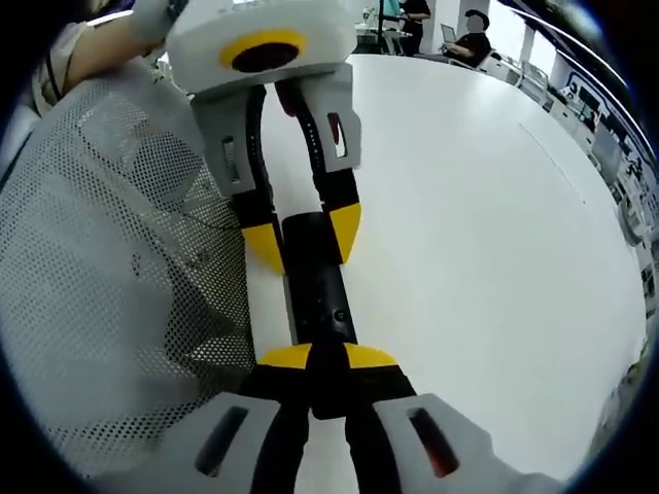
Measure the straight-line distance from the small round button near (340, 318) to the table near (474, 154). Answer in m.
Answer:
0.278 m.
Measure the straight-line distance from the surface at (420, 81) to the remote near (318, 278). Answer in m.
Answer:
0.508 m.
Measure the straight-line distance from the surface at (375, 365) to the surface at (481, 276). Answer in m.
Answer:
0.143 m.
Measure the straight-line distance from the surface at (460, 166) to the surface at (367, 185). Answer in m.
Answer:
0.133 m.
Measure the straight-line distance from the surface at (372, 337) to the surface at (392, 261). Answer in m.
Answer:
0.062 m.
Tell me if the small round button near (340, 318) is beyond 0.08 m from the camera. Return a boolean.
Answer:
True
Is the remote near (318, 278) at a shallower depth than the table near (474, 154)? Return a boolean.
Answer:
True
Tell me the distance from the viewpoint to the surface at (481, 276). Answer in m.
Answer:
0.158 m.
